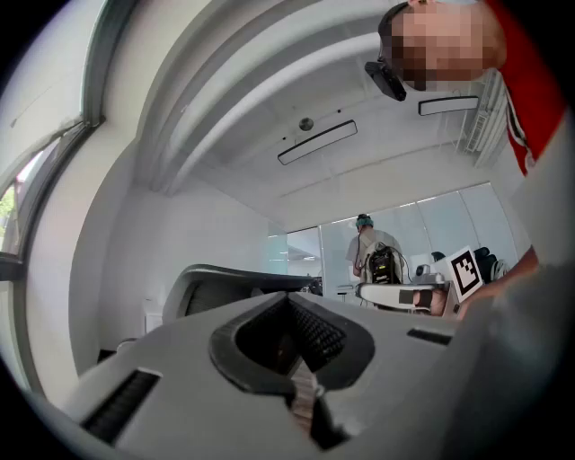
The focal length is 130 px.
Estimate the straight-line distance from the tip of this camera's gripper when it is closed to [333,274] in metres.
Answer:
2.898

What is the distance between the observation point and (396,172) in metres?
2.343

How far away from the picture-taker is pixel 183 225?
5.470 ft

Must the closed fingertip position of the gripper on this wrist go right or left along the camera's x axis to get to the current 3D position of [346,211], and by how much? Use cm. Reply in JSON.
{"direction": "right", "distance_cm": 131.7}

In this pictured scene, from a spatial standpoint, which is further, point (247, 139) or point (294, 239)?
point (294, 239)

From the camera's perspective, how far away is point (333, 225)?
3.044 metres

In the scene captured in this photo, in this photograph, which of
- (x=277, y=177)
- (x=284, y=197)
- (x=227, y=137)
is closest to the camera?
(x=227, y=137)

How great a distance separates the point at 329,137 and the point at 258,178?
1.906m

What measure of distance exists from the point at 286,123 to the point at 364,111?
4.650 feet

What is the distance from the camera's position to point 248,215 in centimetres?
278.2

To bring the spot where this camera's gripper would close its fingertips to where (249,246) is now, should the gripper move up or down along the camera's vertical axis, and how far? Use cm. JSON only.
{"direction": "down", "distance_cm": 29.7}

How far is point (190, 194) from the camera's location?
185.8cm

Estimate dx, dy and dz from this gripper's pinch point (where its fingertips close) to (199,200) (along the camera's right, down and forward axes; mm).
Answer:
(-1436, -507, 1852)

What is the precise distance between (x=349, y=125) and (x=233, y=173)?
8.032 feet

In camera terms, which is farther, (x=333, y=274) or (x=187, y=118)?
(x=333, y=274)

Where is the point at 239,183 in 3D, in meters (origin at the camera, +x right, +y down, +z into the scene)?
(-1.063, -1.010, 2.871)

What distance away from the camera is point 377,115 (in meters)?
1.743

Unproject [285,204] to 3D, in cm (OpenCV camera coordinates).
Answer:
(-4.3, -67.0, 369.6)

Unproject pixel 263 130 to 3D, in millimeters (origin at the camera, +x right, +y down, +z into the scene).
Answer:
(-414, -1759, 2106)

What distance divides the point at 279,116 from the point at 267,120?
0.228 meters

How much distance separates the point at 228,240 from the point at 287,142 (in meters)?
2.123

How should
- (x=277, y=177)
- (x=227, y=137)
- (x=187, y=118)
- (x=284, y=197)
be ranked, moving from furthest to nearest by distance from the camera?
(x=284, y=197)
(x=277, y=177)
(x=227, y=137)
(x=187, y=118)

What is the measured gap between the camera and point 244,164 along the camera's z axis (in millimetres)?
2763

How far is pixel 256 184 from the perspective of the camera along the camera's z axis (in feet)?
10.902

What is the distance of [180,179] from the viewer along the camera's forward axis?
46.72 inches

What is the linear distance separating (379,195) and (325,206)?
1.226 metres

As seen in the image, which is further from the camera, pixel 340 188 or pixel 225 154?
pixel 340 188
